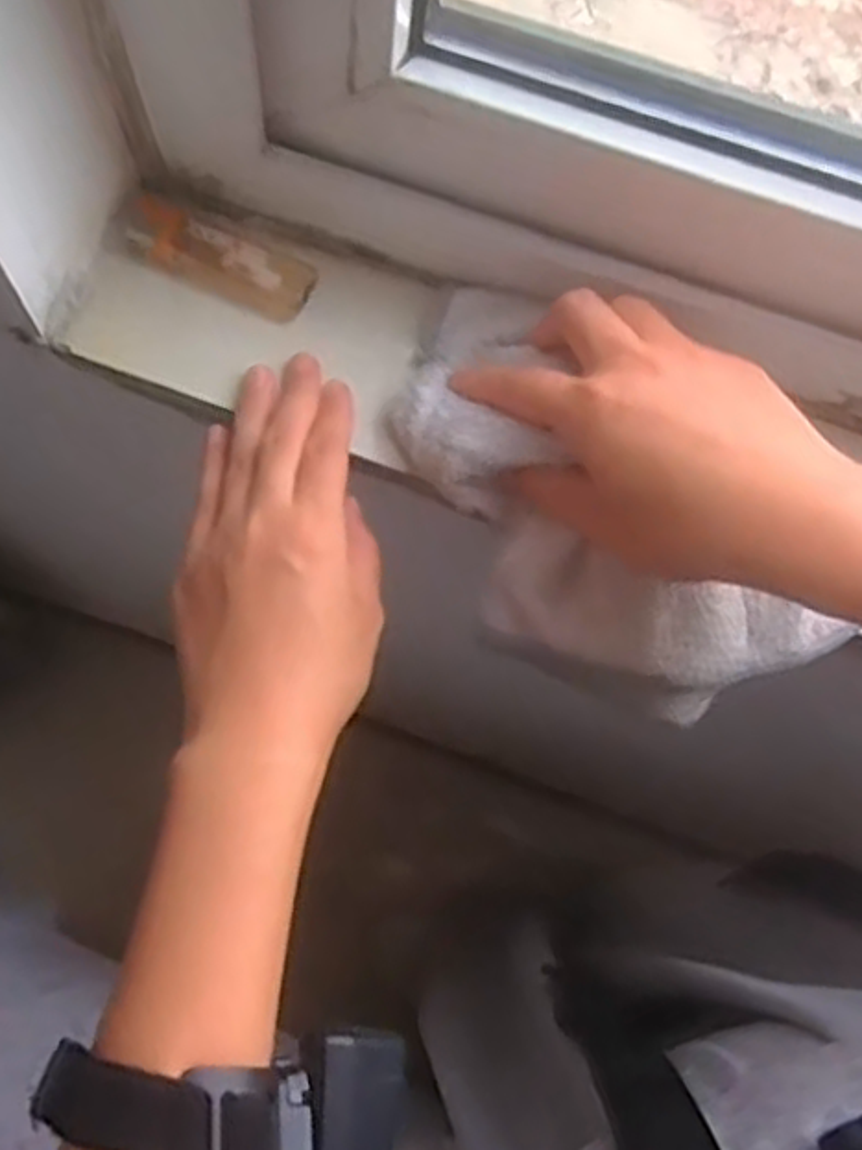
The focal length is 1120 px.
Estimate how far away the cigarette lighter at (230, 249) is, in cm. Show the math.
Edge pixels: (122, 213), (308, 301)
Physical span ~ 8.3 cm
Apparent span = sqrt((308 - 122)**2 + (301 - 213)**2) = 206 px
Depth = focal length * physical span / apparent span = 1120 * 8.3 / 206 = 45.1 cm
